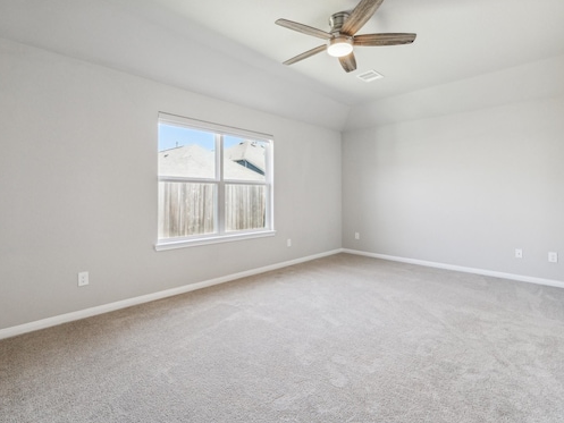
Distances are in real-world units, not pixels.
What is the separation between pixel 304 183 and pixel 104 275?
3.32 meters

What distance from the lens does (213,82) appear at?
3562mm

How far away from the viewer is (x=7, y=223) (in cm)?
243

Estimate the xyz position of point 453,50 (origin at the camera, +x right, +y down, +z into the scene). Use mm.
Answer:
(1832, -1729, 3215)

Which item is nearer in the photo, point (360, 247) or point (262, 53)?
point (262, 53)

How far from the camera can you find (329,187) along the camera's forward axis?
5.76 m

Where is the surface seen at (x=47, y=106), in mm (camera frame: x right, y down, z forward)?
(-2069, -932, 2580)

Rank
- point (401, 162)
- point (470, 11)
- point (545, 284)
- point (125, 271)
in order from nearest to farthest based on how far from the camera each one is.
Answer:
1. point (470, 11)
2. point (125, 271)
3. point (545, 284)
4. point (401, 162)

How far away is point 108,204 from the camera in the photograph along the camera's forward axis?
9.83 ft

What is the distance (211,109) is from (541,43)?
366cm

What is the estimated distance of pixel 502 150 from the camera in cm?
425

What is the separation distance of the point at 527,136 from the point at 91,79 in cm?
524

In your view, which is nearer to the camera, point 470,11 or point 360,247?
point 470,11

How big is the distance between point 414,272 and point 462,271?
723 mm

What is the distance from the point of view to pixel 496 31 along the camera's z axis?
284cm

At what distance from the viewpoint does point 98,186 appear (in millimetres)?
2917

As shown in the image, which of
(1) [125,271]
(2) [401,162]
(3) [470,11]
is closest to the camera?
(3) [470,11]

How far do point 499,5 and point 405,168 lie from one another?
9.56ft

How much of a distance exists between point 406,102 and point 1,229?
518cm

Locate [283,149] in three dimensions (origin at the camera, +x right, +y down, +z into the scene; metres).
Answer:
(0.02, -1.01, 4.85)

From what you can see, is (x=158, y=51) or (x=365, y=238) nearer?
(x=158, y=51)

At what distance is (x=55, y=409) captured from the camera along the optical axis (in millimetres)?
1659

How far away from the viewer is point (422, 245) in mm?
5027
